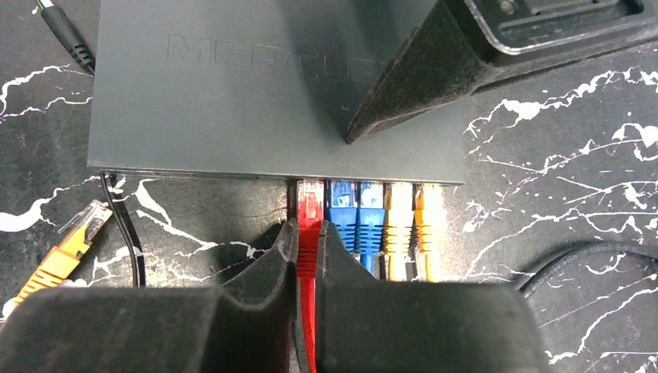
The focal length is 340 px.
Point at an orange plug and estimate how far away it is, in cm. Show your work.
Position in the image: (70, 249)
Edges: (51, 249), (76, 265)
Span in pixels = √((76 - 51)² + (265 - 249)²) = 30 px
Actual span ≈ 1.1 cm
Depth = focal length × actual span / span in pixels = 340 × 1.1 / 30 = 12.5 cm
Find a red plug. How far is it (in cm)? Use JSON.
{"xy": [310, 195], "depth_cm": 14.9}
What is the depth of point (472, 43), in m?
0.069
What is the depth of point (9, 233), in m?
0.132
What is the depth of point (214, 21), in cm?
13.7
